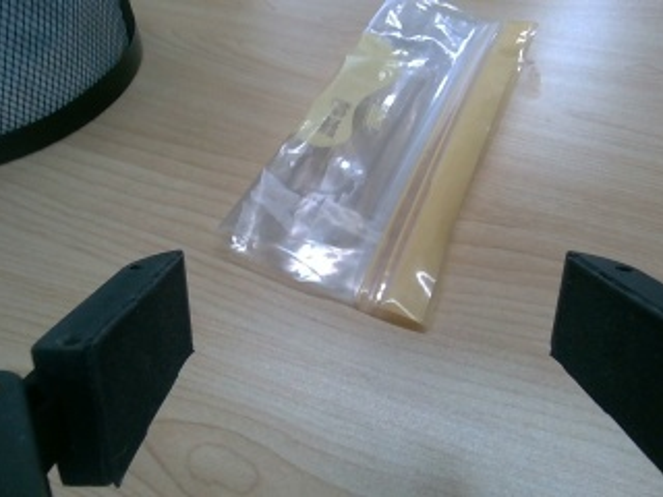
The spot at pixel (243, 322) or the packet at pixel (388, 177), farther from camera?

Of the spot at pixel (243, 322) and the packet at pixel (388, 177), the camera is farther from the packet at pixel (388, 177).

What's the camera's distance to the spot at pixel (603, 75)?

Along the camera's viewing axis, the spot at pixel (603, 75) is 10.4 inches out.

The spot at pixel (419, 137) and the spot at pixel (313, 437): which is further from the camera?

Of the spot at pixel (419, 137) and the spot at pixel (313, 437), the more remote from the camera is the spot at pixel (419, 137).

